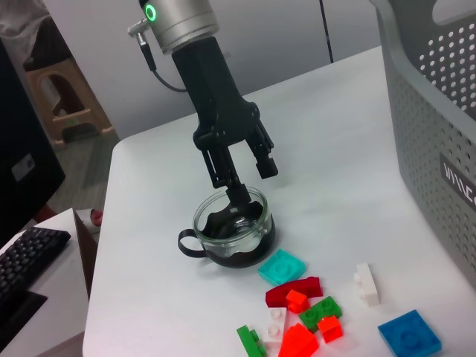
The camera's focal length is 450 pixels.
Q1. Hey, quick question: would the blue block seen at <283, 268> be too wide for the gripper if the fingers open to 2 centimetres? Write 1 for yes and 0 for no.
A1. 1

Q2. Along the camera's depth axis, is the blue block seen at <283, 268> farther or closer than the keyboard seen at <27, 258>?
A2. Closer

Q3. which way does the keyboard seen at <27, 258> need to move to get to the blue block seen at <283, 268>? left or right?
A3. Right

